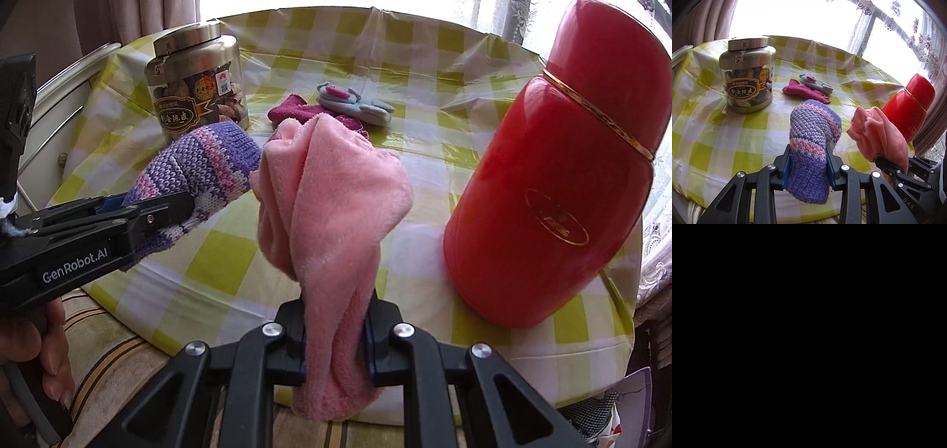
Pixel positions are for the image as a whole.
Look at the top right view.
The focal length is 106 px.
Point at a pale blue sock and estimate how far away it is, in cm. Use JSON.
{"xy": [816, 84], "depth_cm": 34.7}
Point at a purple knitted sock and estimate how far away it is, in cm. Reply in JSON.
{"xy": [812, 137], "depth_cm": 10.0}
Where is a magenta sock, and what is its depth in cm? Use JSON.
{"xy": [804, 90], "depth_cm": 30.0}
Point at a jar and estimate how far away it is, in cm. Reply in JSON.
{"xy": [747, 76], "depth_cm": 16.6}
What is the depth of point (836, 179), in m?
0.07
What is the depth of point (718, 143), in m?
0.15
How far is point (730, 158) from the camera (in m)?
0.14
